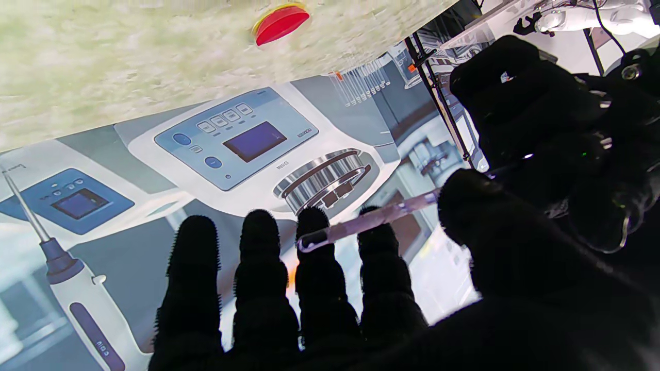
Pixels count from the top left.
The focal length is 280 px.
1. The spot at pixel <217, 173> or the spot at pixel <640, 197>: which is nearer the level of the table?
The spot at pixel <217, 173>
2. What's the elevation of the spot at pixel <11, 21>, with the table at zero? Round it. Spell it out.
Zero centimetres
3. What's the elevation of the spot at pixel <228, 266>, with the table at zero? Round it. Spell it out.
Twenty-nine centimetres
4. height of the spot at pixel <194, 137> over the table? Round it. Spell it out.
Five centimetres
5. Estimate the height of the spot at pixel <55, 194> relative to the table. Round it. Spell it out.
Six centimetres
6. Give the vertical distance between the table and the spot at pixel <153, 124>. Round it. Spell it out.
Zero centimetres
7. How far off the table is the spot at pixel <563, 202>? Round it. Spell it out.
Twenty-five centimetres
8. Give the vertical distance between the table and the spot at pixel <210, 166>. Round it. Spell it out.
Eleven centimetres
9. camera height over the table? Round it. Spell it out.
Eighteen centimetres
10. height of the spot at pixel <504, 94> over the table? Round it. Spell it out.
Twenty centimetres
